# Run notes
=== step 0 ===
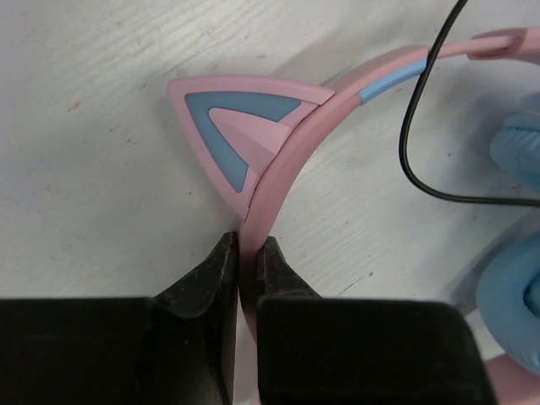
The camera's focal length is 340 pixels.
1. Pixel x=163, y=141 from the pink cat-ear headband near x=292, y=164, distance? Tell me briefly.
Estimated: 53 millimeters.
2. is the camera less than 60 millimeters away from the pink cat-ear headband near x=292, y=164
No
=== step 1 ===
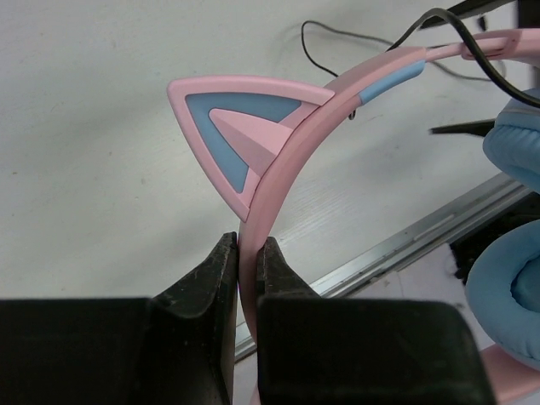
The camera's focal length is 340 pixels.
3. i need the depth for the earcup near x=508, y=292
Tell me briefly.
Depth: 164 millimeters.
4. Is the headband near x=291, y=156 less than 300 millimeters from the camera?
Yes
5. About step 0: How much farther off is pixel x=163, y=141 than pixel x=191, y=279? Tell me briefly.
Close to 38 millimeters.
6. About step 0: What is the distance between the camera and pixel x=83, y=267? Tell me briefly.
Around 137 millimeters.
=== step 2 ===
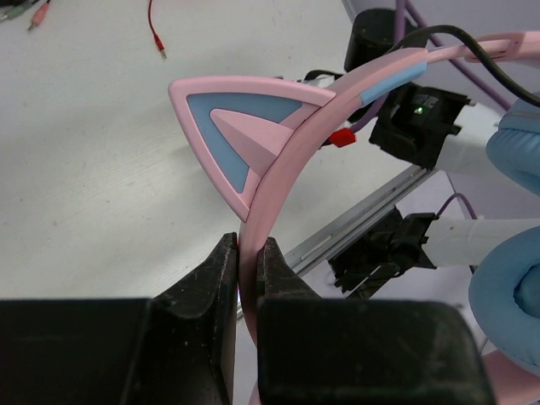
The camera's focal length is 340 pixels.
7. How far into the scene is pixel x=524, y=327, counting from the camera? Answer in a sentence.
I'd estimate 153 millimeters.
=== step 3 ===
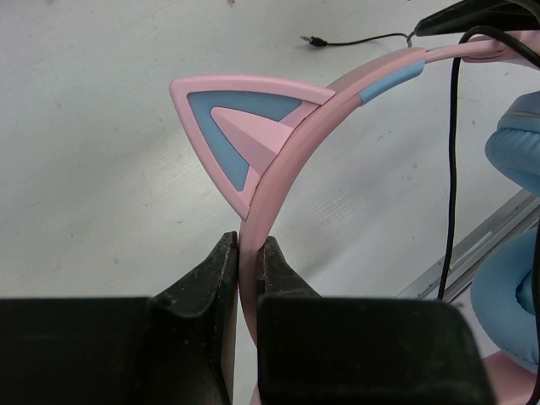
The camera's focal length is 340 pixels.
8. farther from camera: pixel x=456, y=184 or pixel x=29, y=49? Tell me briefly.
pixel x=456, y=184
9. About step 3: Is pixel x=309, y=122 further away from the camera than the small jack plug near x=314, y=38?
No
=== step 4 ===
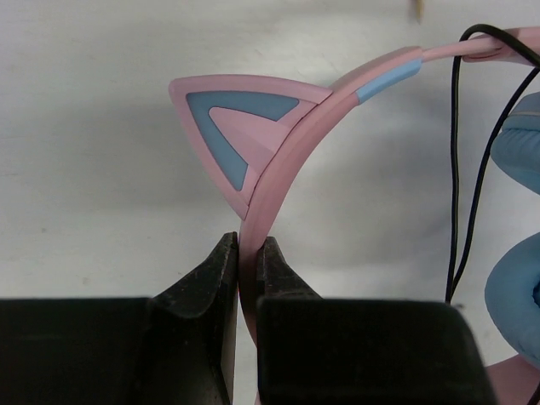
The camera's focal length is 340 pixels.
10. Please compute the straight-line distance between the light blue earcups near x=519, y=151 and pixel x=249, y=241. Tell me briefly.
Roughly 112 millimeters in a straight line.
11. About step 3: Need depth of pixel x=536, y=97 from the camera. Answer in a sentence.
I'd estimate 136 millimeters.
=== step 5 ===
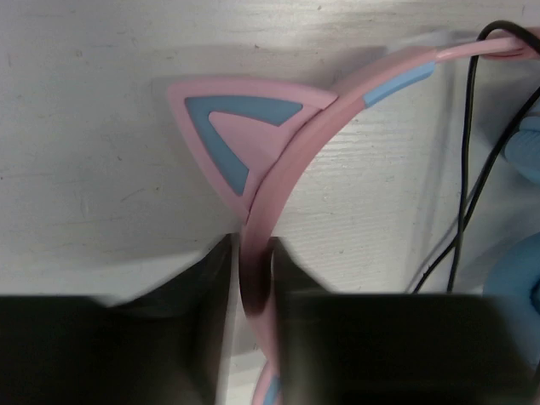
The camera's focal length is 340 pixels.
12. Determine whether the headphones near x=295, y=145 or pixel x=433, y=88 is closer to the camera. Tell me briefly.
The headphones near x=295, y=145, I think.
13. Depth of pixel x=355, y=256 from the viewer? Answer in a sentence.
It's about 176 millimeters away.
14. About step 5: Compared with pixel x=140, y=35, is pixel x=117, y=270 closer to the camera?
No
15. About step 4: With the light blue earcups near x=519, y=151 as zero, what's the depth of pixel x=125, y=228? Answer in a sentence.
It's 94 millimeters deeper.
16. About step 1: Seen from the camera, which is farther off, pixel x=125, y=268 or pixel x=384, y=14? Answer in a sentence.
I think pixel x=384, y=14.
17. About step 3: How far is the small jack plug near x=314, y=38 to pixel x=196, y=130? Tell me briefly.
Close to 300 millimeters.
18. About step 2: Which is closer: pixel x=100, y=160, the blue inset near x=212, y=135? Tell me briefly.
The blue inset near x=212, y=135, it seems.
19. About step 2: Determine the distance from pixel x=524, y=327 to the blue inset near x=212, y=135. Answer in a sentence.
The distance is about 162 millimeters.
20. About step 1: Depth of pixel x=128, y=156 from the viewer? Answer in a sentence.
I'd say 375 millimeters.
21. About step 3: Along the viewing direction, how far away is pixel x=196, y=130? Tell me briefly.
110 millimeters, roughly.
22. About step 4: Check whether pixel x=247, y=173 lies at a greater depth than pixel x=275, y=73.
No
